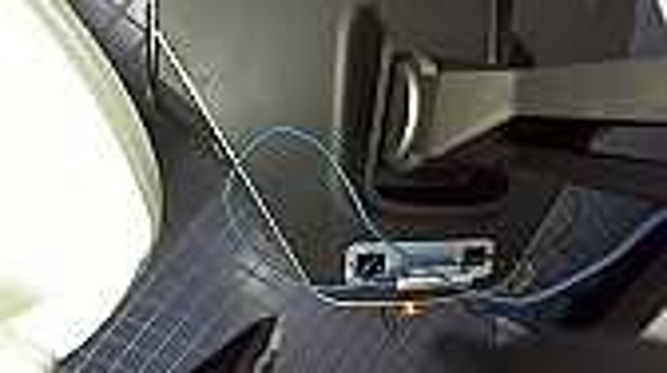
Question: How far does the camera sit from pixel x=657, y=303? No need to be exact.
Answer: About 92 centimetres.

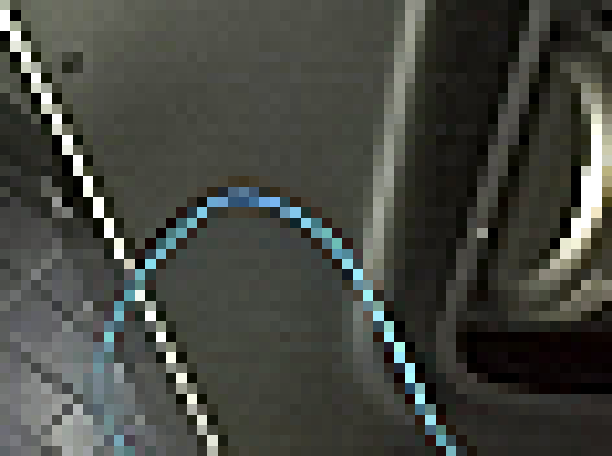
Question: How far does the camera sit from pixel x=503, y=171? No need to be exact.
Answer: About 41 centimetres.

